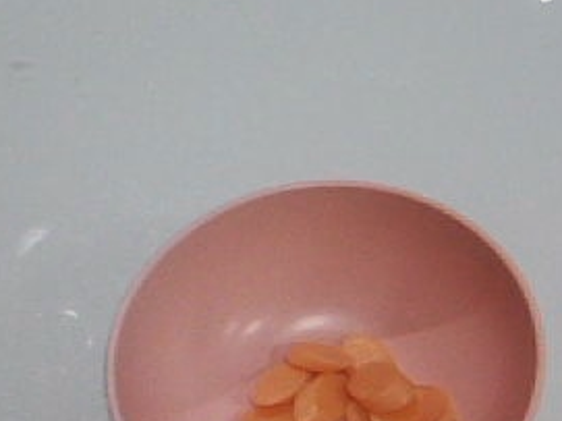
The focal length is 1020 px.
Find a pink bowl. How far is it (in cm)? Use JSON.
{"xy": [316, 260], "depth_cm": 37.6}
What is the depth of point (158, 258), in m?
0.358
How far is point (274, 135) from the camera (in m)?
0.451
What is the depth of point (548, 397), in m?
0.370
